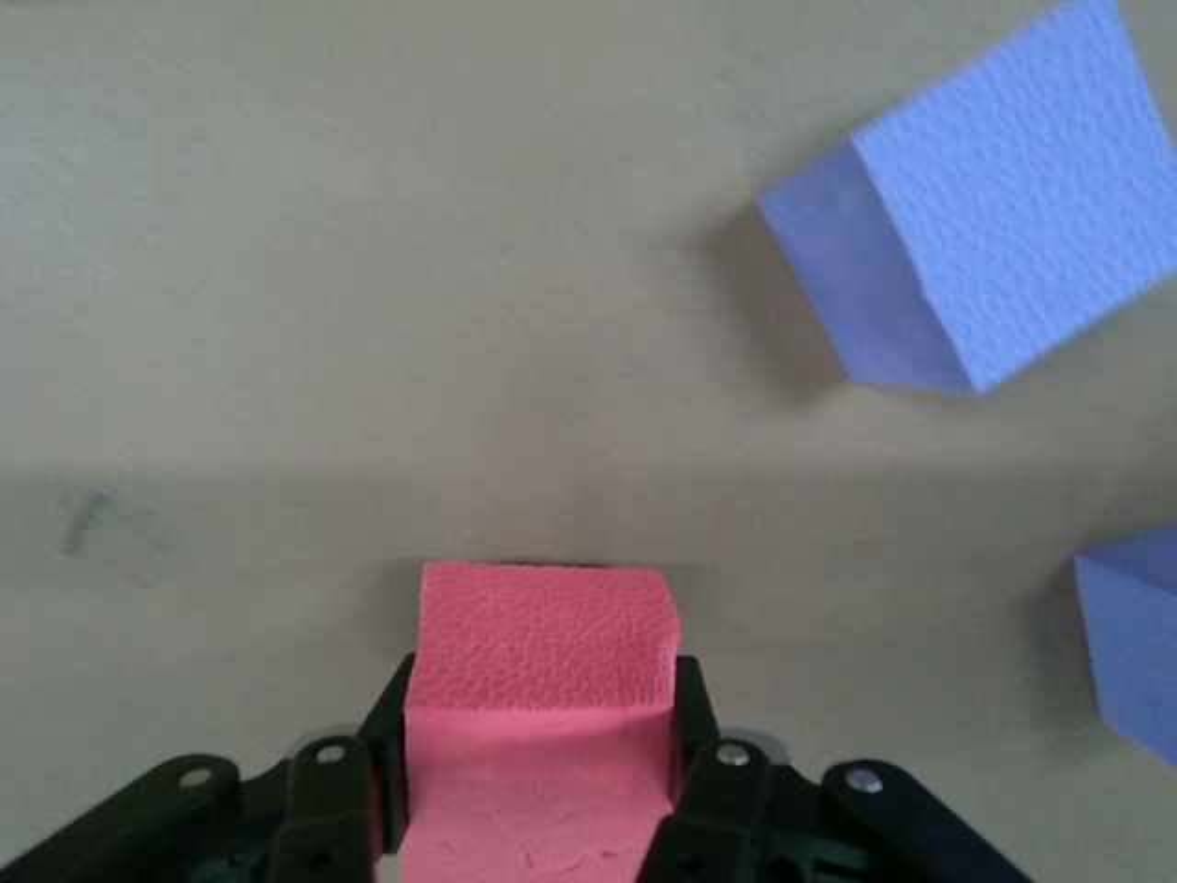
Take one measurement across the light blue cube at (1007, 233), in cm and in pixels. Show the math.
Real span ≈ 5.8 cm
Edge pixels: (922, 93), (1071, 336)
Span in the image = √((1071 − 922)² + (336 − 93)²) = 285 px
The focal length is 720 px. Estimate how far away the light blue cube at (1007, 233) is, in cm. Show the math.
Depth = focal length × real span / span in the image = 720 × 5.8 / 285 = 14.7 cm
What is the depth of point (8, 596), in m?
0.193
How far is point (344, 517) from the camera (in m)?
0.198
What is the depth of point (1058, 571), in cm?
22.0
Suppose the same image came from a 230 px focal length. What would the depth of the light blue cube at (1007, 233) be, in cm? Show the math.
Depth = focal length × real span / span in the image = 230 × 5.8 / 285 = 4.7 cm
